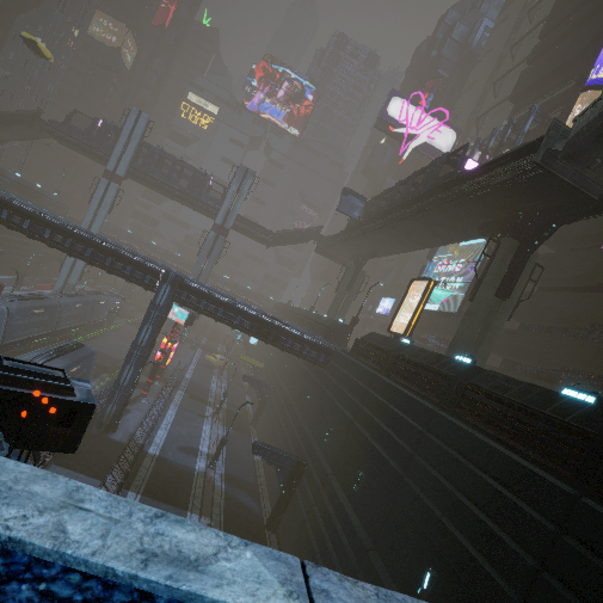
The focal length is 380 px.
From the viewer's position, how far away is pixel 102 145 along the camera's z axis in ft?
154

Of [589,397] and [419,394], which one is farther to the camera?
[419,394]

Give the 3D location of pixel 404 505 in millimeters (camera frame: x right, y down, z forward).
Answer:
(3709, 7473, 13597)

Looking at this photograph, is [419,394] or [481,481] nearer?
[481,481]

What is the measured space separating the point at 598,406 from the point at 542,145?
11377 millimetres

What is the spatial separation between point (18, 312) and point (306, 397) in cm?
2498

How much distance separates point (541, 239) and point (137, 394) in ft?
108

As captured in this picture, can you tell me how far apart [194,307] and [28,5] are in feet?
235

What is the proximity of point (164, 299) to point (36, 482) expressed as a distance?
2601 centimetres

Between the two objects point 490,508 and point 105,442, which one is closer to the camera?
point 490,508

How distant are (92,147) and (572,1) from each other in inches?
2161

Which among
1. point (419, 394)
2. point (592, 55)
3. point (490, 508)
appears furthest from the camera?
point (592, 55)

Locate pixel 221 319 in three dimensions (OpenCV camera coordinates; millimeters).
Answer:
(-5683, 1352, 26562)

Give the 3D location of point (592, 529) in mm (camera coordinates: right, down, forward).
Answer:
(6085, 4810, 7994)

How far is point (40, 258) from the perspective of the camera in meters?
62.3

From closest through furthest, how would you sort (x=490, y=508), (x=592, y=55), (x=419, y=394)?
1. (x=490, y=508)
2. (x=419, y=394)
3. (x=592, y=55)

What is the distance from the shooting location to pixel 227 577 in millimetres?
980

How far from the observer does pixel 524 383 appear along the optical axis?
498 inches

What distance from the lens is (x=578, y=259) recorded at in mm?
26069

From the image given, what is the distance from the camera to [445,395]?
49.2 feet

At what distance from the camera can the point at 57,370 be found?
314 inches

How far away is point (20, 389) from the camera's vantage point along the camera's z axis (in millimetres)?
7066

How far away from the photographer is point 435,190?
25634 millimetres
